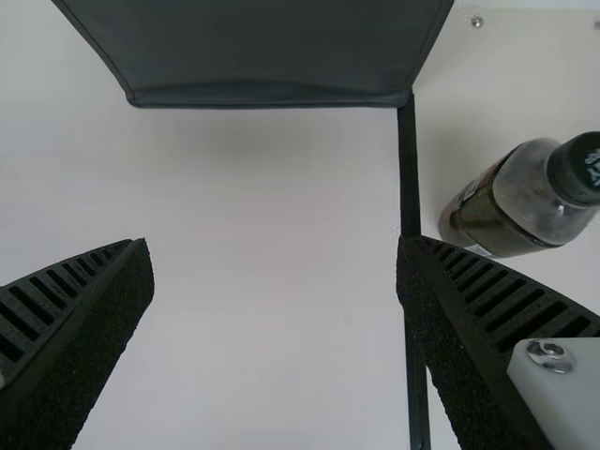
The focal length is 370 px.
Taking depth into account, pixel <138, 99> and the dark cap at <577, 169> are 38.2cm apart.
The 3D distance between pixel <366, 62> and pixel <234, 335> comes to 27.1cm.
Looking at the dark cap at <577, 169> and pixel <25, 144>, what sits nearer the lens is the dark cap at <577, 169>.
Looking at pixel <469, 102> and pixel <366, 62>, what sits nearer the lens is pixel <366, 62>.
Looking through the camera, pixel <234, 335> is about 33.7cm away.
